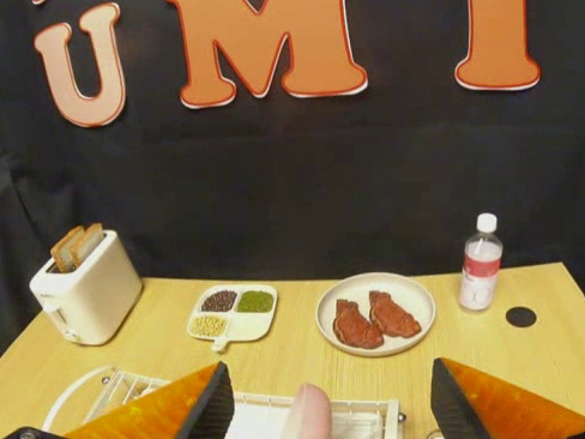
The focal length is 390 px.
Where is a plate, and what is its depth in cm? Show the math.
Position in the image: (355, 286)
Endpoints: (317, 314), (435, 314)
Size in the image = 435 − 317 = 118 px
Physical size ≈ 19.4 cm
Distance = focal length × physical size ÷ size in the image = 390 × 19.4 ÷ 118 = 64.1 cm
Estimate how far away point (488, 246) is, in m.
0.55
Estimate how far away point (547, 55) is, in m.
0.53
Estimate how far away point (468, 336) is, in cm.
55.3
